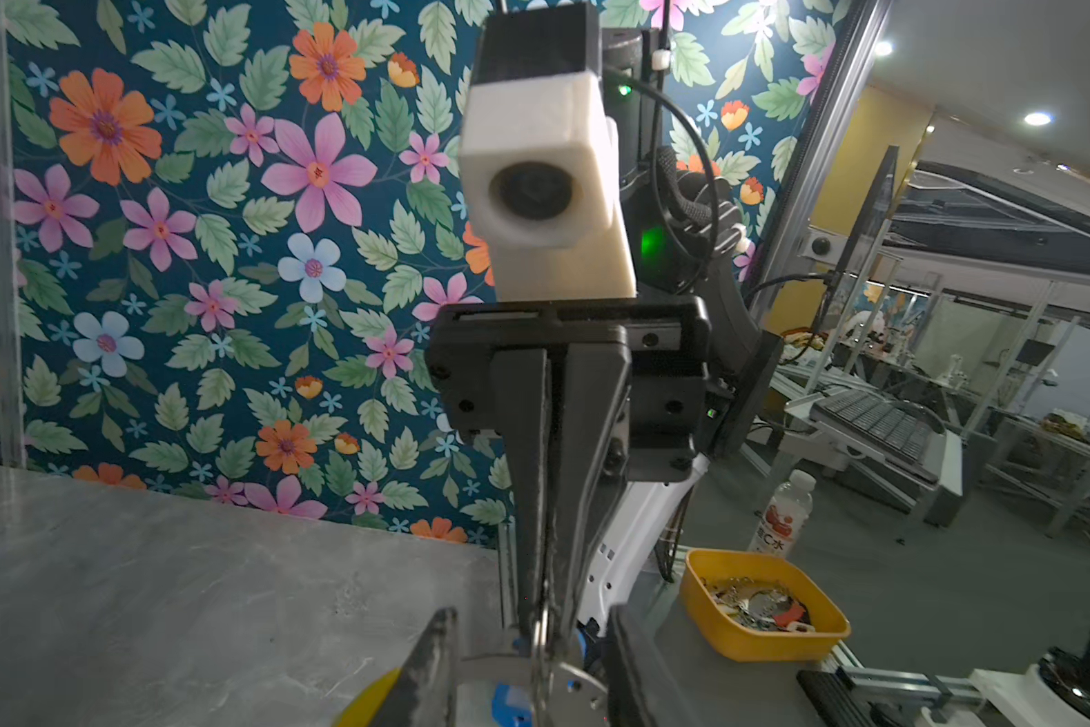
Which of the image's two halves, left or right, should you print if you want the bottle seen at (790, 505) in the print?
Right.
Is it true that the bottle seen at (790, 505) is anywhere but the right half of the image?
No.
